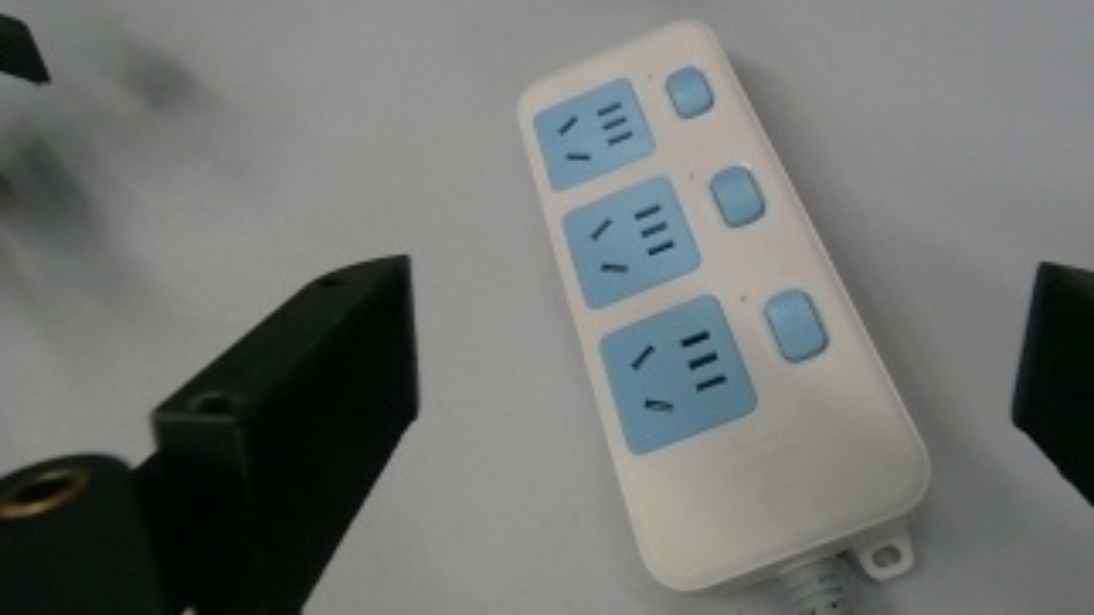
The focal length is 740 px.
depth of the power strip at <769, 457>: 0.173 m.
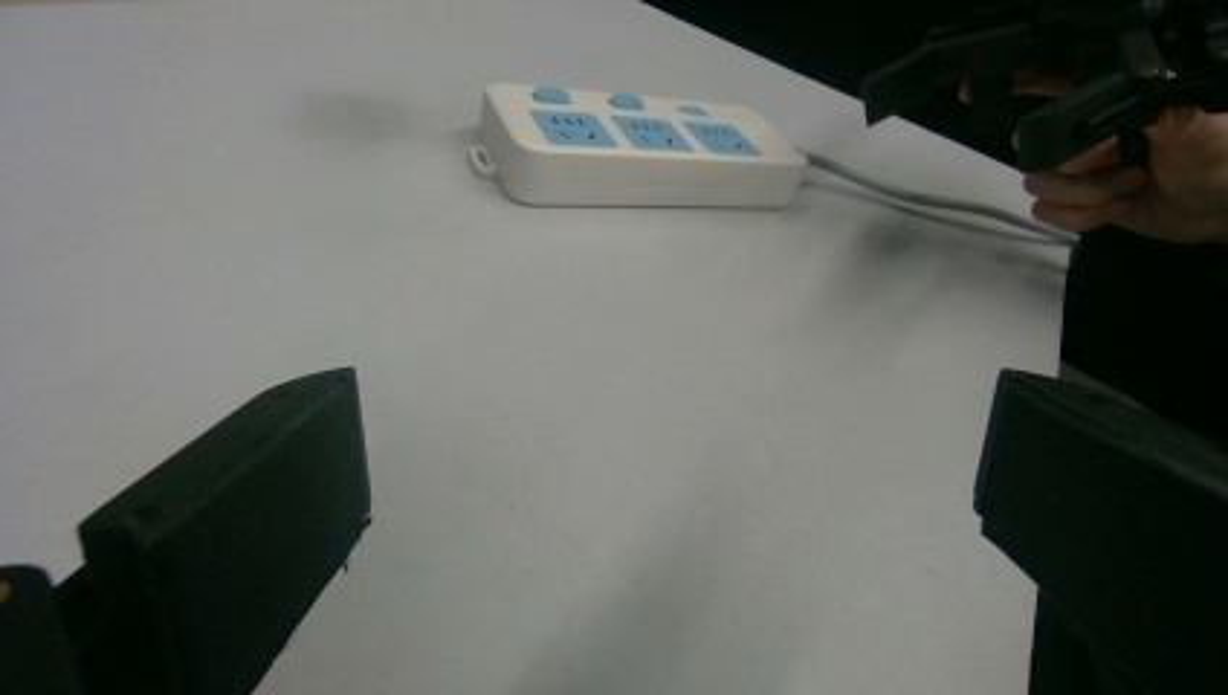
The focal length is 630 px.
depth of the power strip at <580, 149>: 0.279 m.
